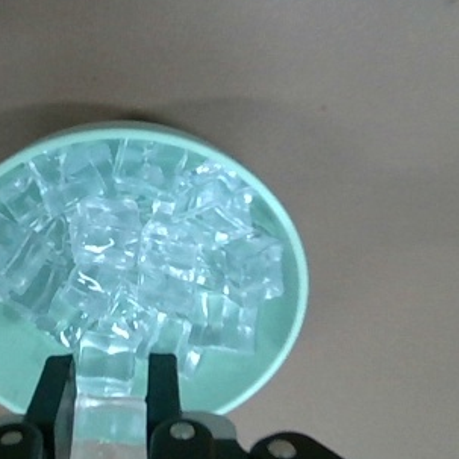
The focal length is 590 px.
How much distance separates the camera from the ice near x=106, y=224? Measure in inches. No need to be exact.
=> 9 in from the camera.
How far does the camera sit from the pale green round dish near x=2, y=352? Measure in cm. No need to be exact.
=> 23 cm or so.
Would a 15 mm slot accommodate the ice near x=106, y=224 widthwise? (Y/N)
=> N.
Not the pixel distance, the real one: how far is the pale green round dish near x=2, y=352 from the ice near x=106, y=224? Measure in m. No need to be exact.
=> My estimate is 0.07 m.
